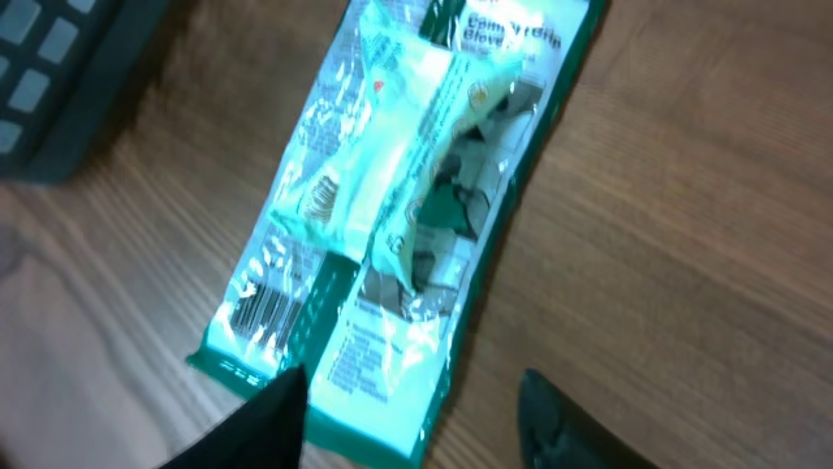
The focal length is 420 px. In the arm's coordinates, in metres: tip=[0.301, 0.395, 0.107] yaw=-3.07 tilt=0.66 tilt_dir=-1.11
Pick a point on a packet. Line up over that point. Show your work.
Packet: at (345, 209)
Going straight down, the gripper lands at: (480, 346)
Gap right in the image: about -0.054 m
Gap up in the image: about 0.061 m
Image right, in the arm's axes = (cos(yaw), sin(yaw)) = (cos(-3.07), sin(-3.07)) = (-0.997, -0.072)
Image up, in the arm's axes = (-sin(yaw), cos(yaw)) = (0.072, -0.997)
Move = gap right * image right + gap up * image up = -0.054 * (-0.997, -0.072) + 0.061 * (0.072, -0.997) = (0.058, -0.057) m
Target = tip + move = (0.301, 0.395) + (0.058, -0.057) = (0.359, 0.338) m
Distance to move = sqrt(0.058^2 + (-0.057)^2) = 0.081 m
Lined up before moving (within 0.02 m)? 0.081 >= 0.02, so no
